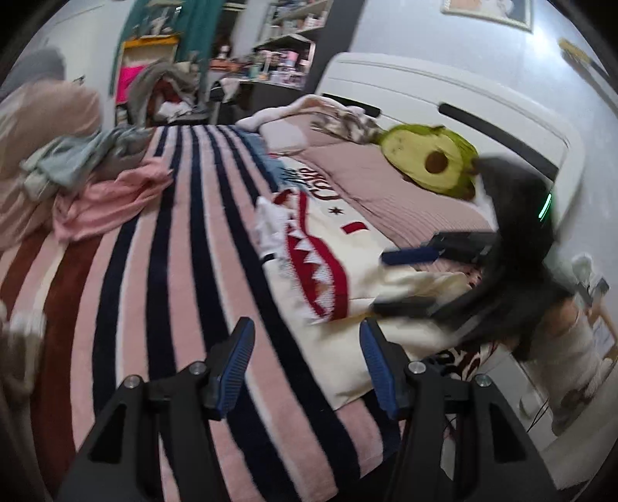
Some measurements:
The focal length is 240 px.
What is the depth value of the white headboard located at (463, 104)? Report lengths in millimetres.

602 mm

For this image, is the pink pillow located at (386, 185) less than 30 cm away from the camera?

no

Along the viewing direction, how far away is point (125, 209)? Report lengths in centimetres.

33.2 cm

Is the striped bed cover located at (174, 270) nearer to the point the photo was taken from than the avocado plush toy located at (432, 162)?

yes

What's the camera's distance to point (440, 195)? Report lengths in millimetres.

618 mm

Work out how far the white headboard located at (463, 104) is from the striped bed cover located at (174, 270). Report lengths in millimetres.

1034 mm

